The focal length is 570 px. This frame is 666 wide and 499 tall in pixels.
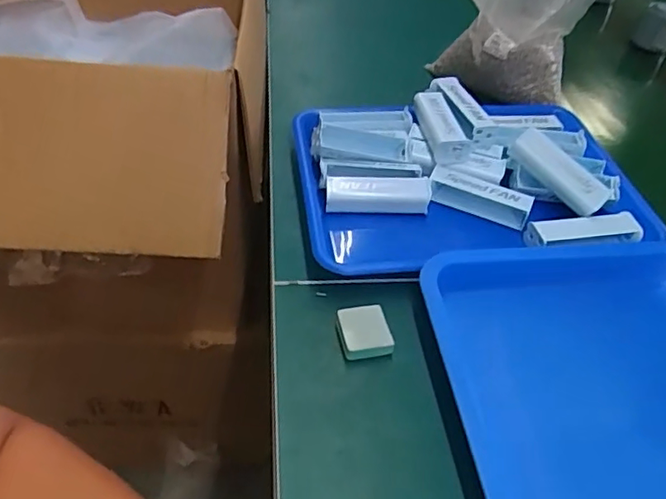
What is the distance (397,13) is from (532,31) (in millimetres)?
744

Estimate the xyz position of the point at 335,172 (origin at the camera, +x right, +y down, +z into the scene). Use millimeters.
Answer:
(3, -77, 566)

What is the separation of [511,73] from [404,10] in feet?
2.378

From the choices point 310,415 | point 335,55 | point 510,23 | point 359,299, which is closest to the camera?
point 310,415

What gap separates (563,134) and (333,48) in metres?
0.876

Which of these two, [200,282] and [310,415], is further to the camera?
[200,282]

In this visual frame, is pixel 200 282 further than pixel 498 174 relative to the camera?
Yes

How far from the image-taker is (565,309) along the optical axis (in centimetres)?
52.3

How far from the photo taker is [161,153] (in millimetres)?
538

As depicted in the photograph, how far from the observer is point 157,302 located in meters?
0.812

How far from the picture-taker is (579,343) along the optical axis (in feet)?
1.710

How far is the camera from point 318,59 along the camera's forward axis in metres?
1.359

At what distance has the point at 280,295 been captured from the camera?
0.491m

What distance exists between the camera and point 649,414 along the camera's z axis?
1.693ft

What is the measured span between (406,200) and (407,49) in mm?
926

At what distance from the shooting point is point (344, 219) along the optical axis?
56.1 centimetres

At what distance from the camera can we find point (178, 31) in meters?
0.756

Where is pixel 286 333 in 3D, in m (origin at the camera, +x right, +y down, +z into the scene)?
(-0.038, 0.068, 0.461)

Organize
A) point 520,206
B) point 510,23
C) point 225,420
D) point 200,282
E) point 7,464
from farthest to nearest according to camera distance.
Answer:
point 225,420 > point 200,282 > point 510,23 > point 520,206 > point 7,464

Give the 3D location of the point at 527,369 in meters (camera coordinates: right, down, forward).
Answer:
(0.172, 0.106, 0.501)

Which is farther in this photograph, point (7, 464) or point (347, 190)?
point (347, 190)

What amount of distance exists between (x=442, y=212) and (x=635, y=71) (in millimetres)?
615

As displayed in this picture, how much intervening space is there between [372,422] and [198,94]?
324 mm
